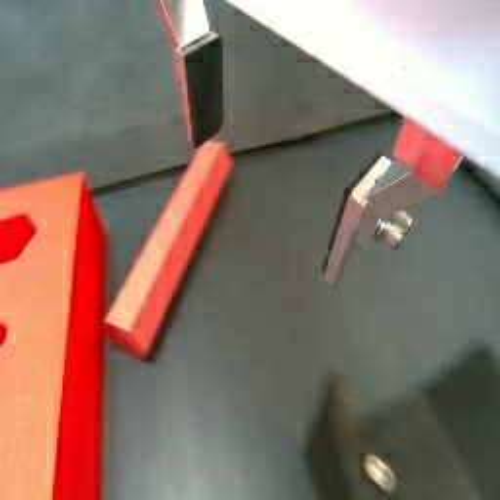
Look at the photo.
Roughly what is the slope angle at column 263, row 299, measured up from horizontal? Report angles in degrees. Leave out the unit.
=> 0
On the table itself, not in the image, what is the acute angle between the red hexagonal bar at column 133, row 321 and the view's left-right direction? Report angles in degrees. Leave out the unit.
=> 70
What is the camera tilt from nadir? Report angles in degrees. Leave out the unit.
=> 41
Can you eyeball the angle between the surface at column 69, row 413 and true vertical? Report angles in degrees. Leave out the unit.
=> 0
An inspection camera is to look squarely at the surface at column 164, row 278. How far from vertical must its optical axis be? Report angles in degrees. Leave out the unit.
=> 67
